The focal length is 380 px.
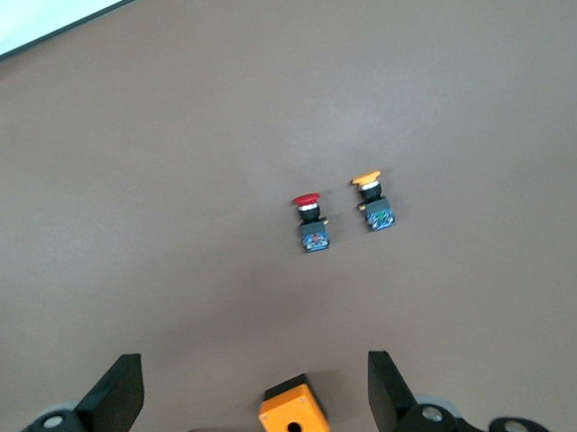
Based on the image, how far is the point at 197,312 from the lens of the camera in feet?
1.89

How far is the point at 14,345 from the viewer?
0.60 metres

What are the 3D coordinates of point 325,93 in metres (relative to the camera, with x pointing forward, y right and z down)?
(0.535, 0.051, -0.171)

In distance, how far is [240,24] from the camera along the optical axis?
1.744ft

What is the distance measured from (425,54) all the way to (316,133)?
0.591ft

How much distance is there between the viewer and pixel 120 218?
56.9 cm

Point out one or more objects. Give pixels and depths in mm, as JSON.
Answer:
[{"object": "orange box", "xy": [297, 426], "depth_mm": 528}]

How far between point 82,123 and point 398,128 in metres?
0.46

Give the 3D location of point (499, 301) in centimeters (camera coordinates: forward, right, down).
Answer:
(55.2, 30.3, 12.2)

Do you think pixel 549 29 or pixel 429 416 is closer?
pixel 429 416

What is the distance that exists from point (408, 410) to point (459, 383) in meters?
0.54

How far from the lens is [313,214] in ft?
1.73

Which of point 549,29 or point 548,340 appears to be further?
point 548,340

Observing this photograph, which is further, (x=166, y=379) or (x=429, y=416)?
(x=166, y=379)

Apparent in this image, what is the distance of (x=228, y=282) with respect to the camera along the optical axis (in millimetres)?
570

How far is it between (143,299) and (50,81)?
35.1 centimetres

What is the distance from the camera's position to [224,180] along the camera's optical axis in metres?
0.56

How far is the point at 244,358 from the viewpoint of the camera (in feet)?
1.90
